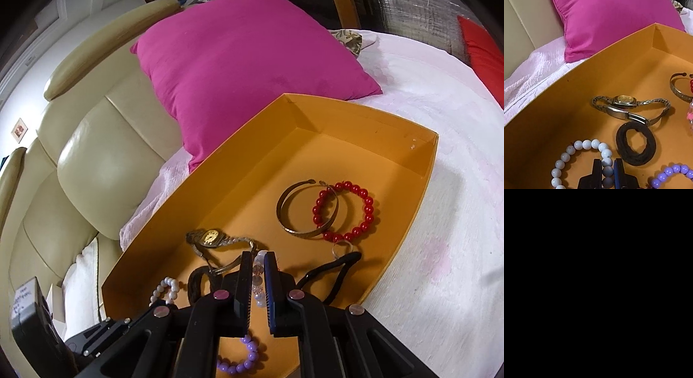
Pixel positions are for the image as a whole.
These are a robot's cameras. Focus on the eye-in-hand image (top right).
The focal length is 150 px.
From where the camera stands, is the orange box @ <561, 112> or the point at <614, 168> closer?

The point at <614, 168>, it seems.

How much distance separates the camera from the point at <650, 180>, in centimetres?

Approximately 11.9 centimetres.

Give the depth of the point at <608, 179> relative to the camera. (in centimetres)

I'd estimate 10.6 centimetres.

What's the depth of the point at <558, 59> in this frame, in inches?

Roughly 11.0 inches from the viewpoint.

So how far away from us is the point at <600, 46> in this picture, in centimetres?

It's 27.1 centimetres away.

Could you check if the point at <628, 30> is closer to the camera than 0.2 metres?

No

